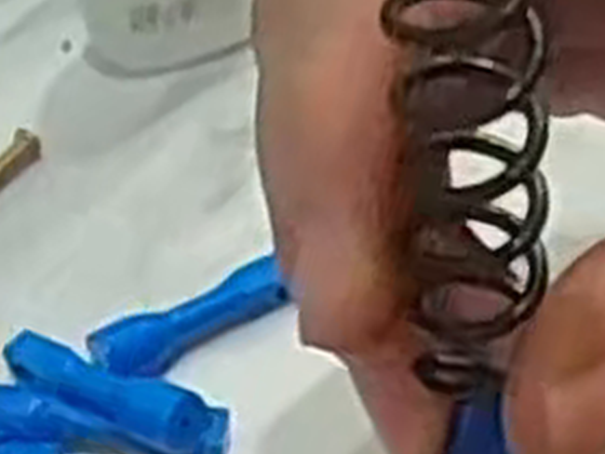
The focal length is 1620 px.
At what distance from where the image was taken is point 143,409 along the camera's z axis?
233 mm

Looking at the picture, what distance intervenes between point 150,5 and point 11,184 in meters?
0.040

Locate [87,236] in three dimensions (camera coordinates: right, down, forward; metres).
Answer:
(-0.036, 0.002, 0.272)

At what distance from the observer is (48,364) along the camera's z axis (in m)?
0.245

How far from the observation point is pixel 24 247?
27.0cm

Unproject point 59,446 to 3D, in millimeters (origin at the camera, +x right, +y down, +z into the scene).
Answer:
(-36, 33, 238)

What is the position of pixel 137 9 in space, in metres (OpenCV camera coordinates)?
(-0.029, -0.039, 0.288)

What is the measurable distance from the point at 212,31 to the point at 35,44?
0.117 feet

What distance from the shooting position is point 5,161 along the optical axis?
0.283 metres

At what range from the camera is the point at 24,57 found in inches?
12.09

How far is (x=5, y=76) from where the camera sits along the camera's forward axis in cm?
30.4

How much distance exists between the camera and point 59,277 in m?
0.264

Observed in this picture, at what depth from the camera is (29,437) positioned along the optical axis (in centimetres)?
23.9

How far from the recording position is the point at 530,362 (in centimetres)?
13.9
